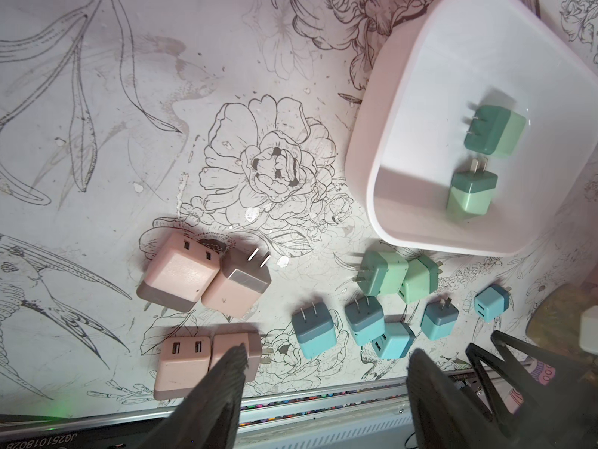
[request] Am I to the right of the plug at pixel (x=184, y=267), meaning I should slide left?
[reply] Yep.
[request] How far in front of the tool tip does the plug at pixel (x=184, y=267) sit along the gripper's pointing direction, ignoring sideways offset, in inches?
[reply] Approximately 3.4 inches.
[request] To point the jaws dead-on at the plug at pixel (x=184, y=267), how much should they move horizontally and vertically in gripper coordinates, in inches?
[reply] Left 4.1 inches, then down 0.9 inches.
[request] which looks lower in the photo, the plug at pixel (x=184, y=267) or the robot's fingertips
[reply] The robot's fingertips.
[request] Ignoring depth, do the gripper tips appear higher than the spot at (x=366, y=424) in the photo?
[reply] Yep.
